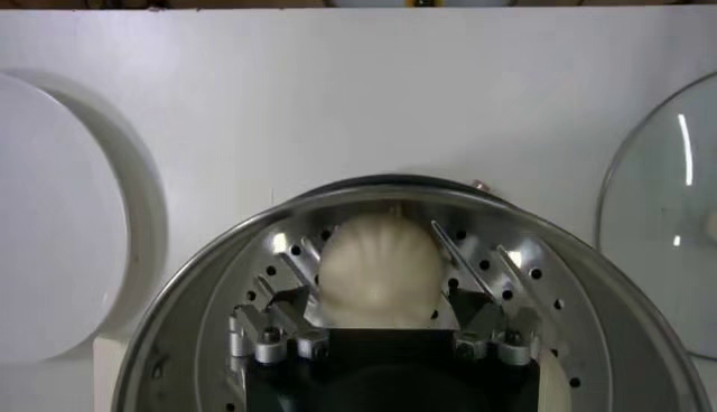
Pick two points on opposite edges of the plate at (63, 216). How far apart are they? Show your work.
Real span ≈ 27.3 cm
Edges: (64, 106), (64, 350)
Span in the image = 350 - 106 = 244 px
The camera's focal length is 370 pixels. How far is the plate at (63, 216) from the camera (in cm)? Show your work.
Distance = focal length * real span / span in the image = 370 * 27.3 / 244 = 41.4 cm
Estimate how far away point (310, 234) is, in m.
0.24
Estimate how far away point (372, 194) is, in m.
0.17
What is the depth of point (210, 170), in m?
0.39
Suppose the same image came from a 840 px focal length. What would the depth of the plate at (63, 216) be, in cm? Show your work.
Distance = focal length * real span / span in the image = 840 * 27.3 / 244 = 94.0 cm
